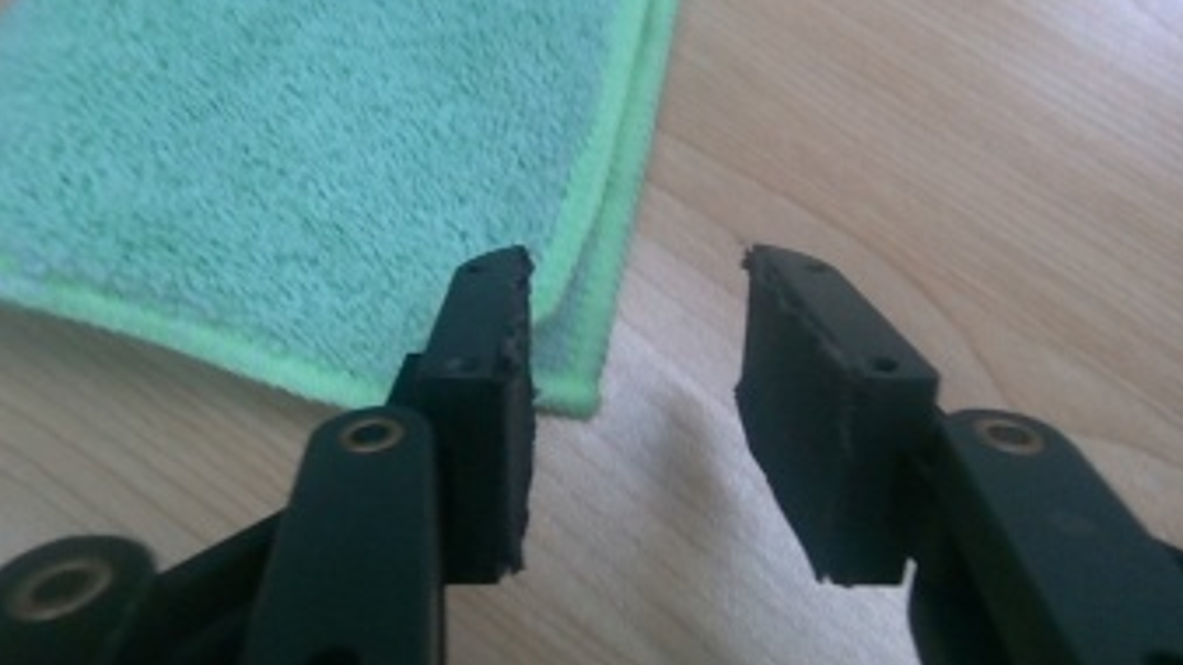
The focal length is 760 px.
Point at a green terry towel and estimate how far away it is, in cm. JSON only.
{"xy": [309, 85], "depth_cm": 15.5}
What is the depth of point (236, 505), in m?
0.126
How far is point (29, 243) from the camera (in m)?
0.129
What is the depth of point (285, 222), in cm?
14.1
